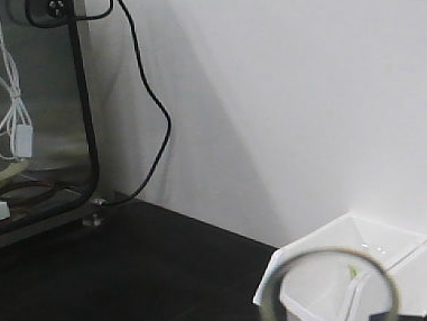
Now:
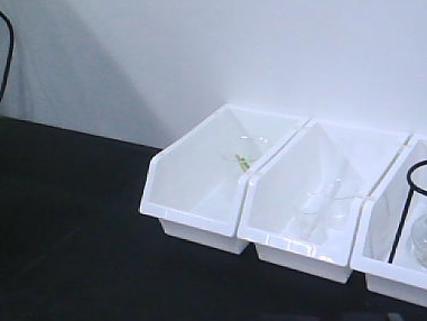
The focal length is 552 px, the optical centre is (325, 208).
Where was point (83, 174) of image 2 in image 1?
[203, 260]
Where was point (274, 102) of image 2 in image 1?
[396, 216]
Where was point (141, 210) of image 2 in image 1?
[255, 300]
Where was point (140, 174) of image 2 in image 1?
[257, 269]
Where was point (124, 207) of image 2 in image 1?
[239, 296]
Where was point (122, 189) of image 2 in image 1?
[236, 279]
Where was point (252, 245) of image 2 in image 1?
out of view
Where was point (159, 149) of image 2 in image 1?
[277, 247]
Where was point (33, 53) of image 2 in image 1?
[182, 147]
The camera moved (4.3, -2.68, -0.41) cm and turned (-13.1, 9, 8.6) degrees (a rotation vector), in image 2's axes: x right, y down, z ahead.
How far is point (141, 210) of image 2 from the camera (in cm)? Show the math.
Match in image 1: (255, 300)
Lens distortion: small
With the camera's turn undone = (255, 300) rotated by (13.1, -9, -8.6) degrees = (171, 190)
Disparity in x = 171 - 141 = 30 px
Pixels from centre = 171 - 325 = -154 px
Depth = (focal length * move right - pixels from centre * move ahead) / disparity = (552 * 4.3 - (-154) * (-0.41)) / 30 = (2373.6 - 63.14) / 30 = 2310.46 / 30 = 77.0 cm
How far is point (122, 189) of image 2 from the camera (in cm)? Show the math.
Match in image 1: (236, 279)
Lens distortion: small
With the camera's turn undone = (236, 279) rotated by (13.1, -9, -8.6) degrees = (147, 172)
Disparity in x = 147 - 122 = 25 px
Pixels from centre = 147 - 325 = -178 px
Depth = (focal length * move right - pixels from centre * move ahead) / disparity = (552 * 4.3 - (-178) * (-0.41)) / 25 = (2373.6 - 72.98) / 25 = 2300.62 / 25 = 92.0 cm
